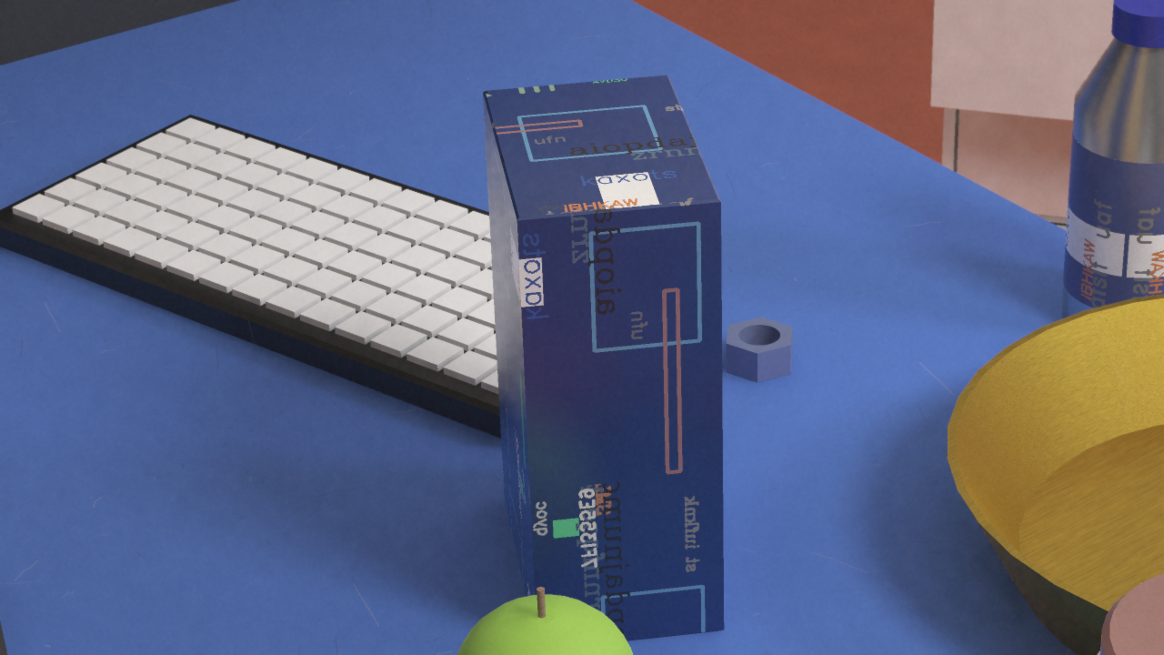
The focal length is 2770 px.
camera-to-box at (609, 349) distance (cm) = 89.2
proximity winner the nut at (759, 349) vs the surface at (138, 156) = nut at (759, 349)
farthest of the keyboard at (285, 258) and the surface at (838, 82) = surface at (838, 82)
